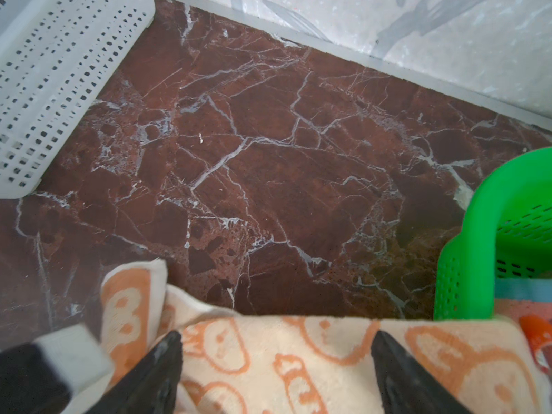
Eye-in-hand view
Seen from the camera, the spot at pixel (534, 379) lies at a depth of ten centimetres.
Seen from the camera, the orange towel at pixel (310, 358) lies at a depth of fifteen centimetres.
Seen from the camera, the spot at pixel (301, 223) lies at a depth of twenty-three centimetres.
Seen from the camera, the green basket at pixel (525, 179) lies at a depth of fourteen centimetres.
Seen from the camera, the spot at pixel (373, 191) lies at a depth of twenty-four centimetres.
